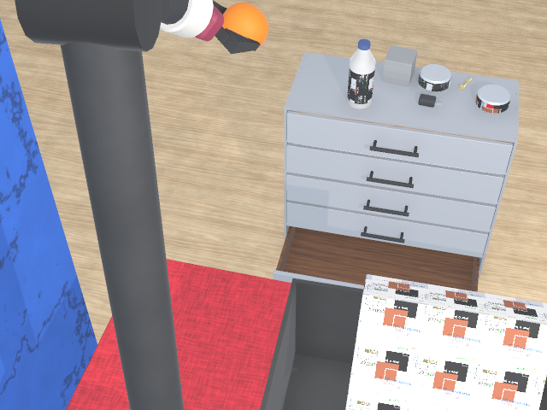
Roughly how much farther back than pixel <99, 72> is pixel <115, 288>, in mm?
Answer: 134 mm
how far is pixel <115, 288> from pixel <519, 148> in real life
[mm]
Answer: 2294 mm
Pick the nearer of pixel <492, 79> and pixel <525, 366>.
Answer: pixel <525, 366>
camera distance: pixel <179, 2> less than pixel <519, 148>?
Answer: yes
